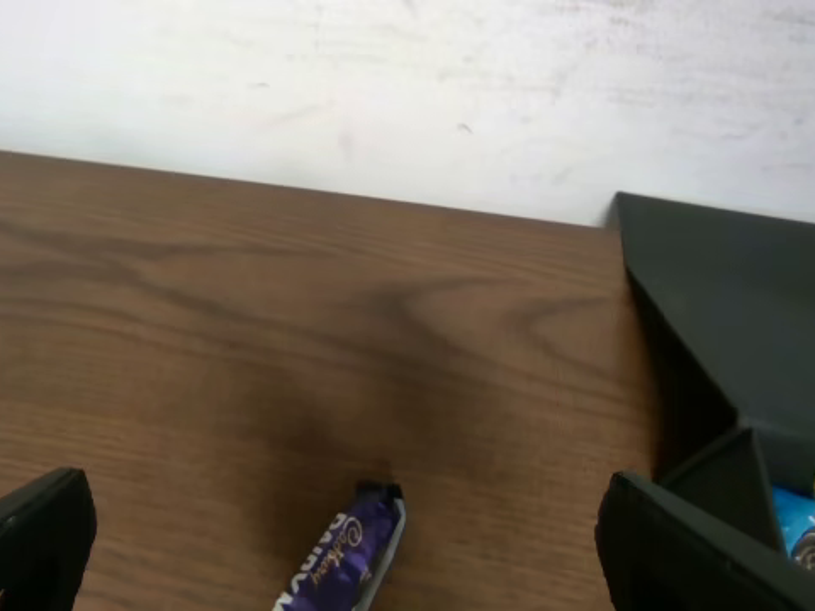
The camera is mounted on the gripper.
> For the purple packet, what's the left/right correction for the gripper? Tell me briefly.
Something like 0.2 centimetres to the left.
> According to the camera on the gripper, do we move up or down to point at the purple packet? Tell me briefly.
Should be down.
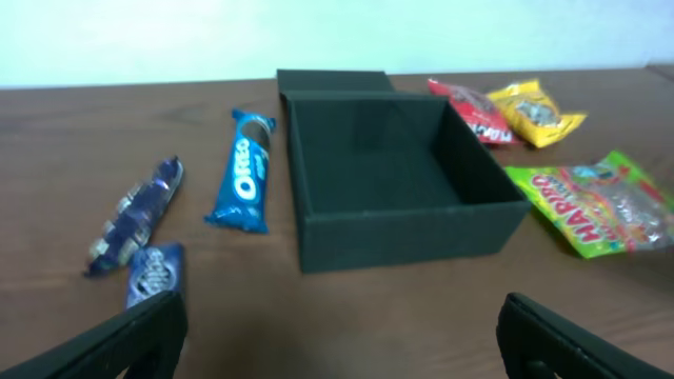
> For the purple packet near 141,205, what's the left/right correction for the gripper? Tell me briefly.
Something like 18.5 centimetres to the left.
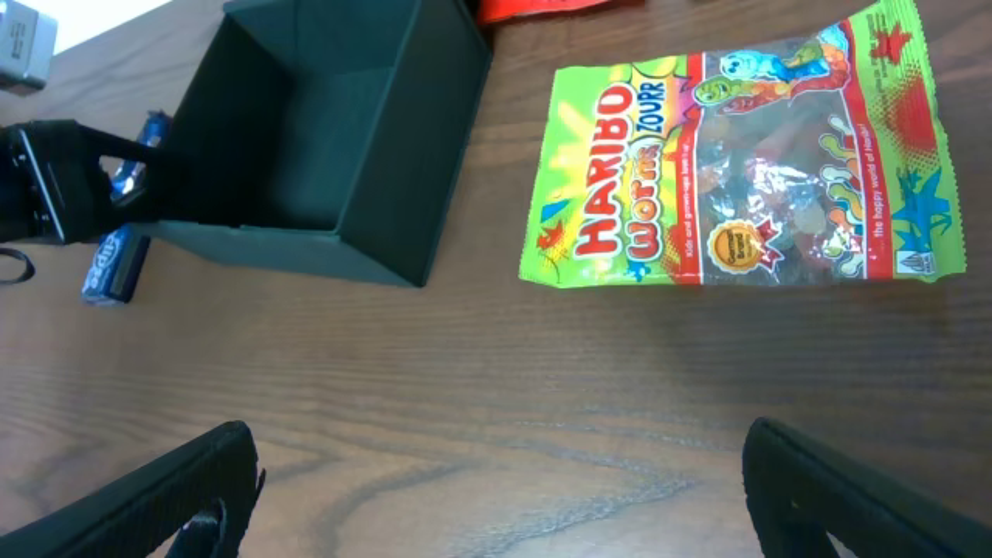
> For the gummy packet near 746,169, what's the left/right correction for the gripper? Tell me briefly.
Something like 11.6 centimetres to the right.
